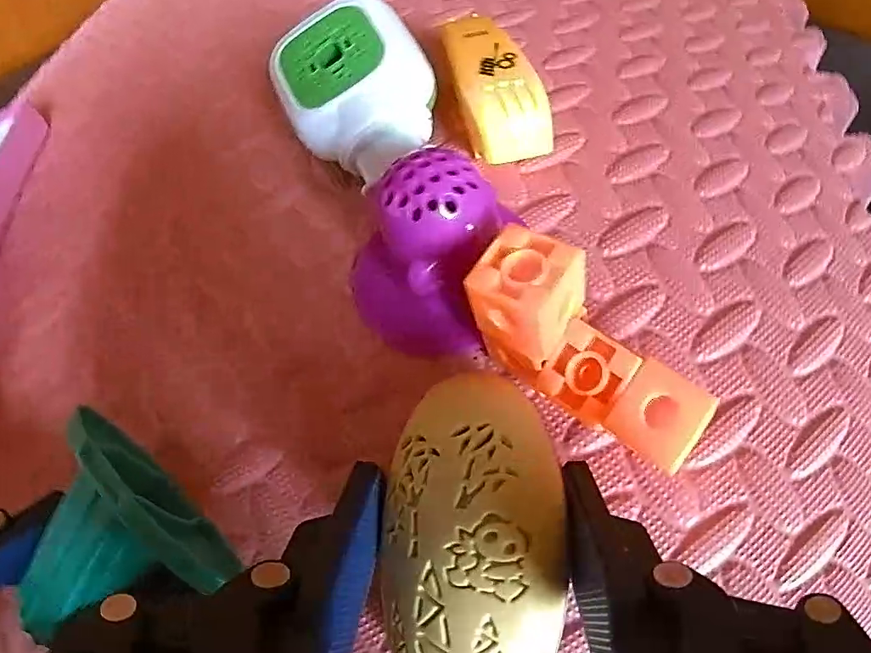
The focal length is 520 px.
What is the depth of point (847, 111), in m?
0.182
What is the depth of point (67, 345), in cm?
16.3
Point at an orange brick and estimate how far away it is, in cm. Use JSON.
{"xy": [525, 289], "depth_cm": 10.9}
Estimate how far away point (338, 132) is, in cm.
15.5
